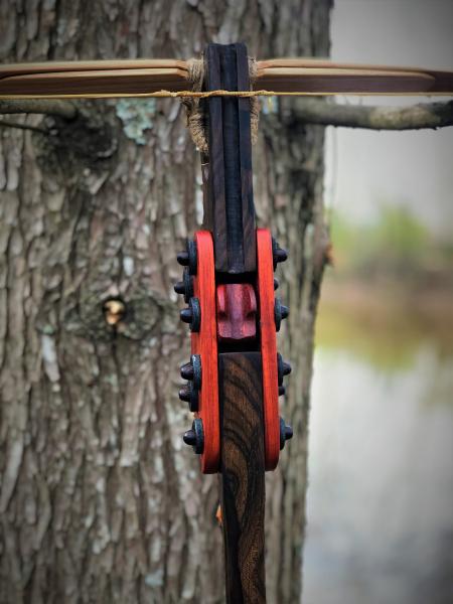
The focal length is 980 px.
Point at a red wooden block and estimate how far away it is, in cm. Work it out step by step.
Pixel: (207, 353)
Opposite edges: (203, 231), (211, 472)
Apparent span = √((211 − 203)² + (472 − 231)²) = 241 px
Physical span ≈ 18.0 cm
Distance = focal length × physical span / apparent span = 980 × 18.0 / 241 = 73.2 cm
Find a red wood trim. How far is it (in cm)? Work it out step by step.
Pixel: (269, 347)
Opposite edges: (263, 229), (273, 468)
Apparent span = √((273 − 263)² + (468 − 229)²) = 239 px
Physical span ≈ 18.1 cm
Distance = focal length × physical span / apparent span = 980 × 18.1 / 239 = 74.2 cm
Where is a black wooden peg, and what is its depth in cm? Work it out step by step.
Pixel: (195, 436)
Opposite edges: (195, 418), (195, 452)
Apparent span = 452 − 418 = 34 px
Physical span ≈ 2.6 cm
Distance = focal length × physical span / apparent span = 980 × 2.6 / 34 = 74.9 cm
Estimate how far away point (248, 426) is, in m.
0.741
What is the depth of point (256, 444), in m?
0.745
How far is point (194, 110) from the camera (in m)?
0.774
